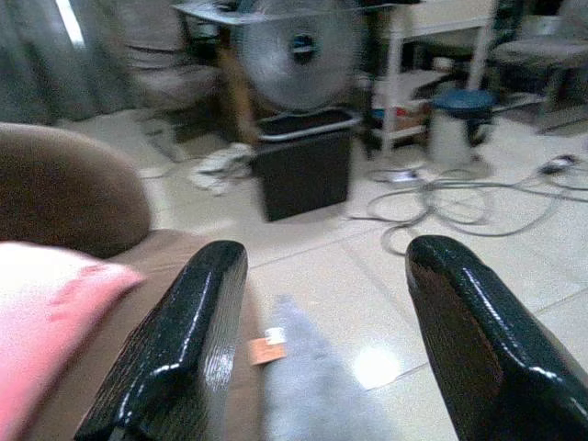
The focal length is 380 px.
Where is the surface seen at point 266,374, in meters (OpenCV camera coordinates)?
(-0.046, 0.246, 0.598)

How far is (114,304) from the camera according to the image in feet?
2.140

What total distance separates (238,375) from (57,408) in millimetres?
239

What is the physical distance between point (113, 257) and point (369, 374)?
67.1 cm

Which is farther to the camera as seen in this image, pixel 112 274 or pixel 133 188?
pixel 133 188

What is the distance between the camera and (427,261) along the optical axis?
0.292 feet

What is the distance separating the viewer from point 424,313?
94 millimetres

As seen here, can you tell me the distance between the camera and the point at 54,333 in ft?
1.765

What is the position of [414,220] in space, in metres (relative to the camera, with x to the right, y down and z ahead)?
(0.449, 0.005, 1.422)

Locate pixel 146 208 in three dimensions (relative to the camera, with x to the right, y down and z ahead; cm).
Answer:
(-34.4, -2.7, 86.6)

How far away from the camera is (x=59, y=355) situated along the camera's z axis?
538mm

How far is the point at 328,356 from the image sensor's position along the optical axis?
649mm

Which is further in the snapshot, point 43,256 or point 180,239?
point 180,239

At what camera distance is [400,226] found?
1402 mm

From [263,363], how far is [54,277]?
0.354 metres

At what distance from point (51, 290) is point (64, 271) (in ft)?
0.161

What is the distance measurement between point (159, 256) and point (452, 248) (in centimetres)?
78.2

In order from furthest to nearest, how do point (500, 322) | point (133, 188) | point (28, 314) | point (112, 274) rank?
point (133, 188) > point (112, 274) > point (28, 314) > point (500, 322)

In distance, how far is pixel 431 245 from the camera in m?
0.094

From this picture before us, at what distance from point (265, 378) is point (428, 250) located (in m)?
0.563

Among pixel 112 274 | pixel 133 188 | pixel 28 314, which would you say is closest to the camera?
pixel 28 314

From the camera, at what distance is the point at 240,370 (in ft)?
1.896

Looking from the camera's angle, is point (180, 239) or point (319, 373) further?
point (180, 239)
